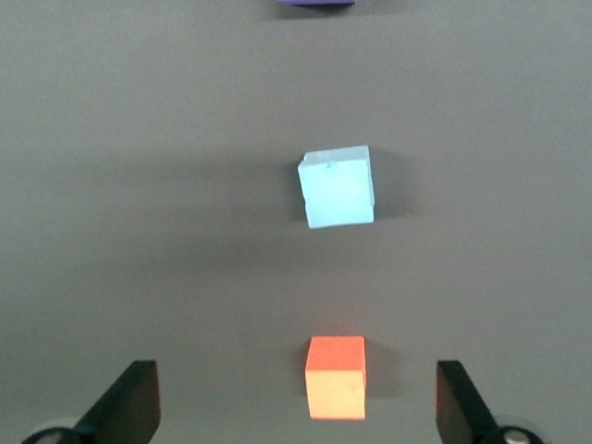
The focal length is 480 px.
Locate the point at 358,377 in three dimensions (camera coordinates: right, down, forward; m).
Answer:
(0.065, 0.161, 0.492)

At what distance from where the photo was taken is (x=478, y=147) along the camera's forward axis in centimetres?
44.6

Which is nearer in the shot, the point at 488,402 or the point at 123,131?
the point at 123,131

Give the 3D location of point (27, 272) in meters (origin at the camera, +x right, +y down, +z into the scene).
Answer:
(-0.316, 0.060, 0.573)

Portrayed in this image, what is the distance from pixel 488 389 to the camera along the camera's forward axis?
53.9cm

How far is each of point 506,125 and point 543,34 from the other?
0.275 feet

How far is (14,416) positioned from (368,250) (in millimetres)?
536

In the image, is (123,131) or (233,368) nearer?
(123,131)

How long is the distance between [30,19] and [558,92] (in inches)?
20.00

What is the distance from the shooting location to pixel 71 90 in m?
0.485

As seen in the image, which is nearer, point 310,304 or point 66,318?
point 310,304

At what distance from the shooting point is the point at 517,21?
15.84 inches

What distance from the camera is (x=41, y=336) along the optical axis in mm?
605

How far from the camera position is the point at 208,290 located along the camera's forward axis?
0.545m

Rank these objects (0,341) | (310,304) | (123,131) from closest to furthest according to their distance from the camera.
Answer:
1. (123,131)
2. (310,304)
3. (0,341)

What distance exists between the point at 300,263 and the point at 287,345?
0.108m

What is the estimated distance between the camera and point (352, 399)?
504 millimetres

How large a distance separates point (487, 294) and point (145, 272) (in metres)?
0.379

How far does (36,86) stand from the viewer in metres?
0.490

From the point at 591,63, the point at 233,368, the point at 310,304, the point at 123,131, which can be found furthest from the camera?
the point at 233,368

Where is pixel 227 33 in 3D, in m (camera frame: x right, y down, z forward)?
(-0.064, -0.177, 0.444)

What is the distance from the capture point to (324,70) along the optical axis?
17.42 inches

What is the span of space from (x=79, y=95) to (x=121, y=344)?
29.6cm
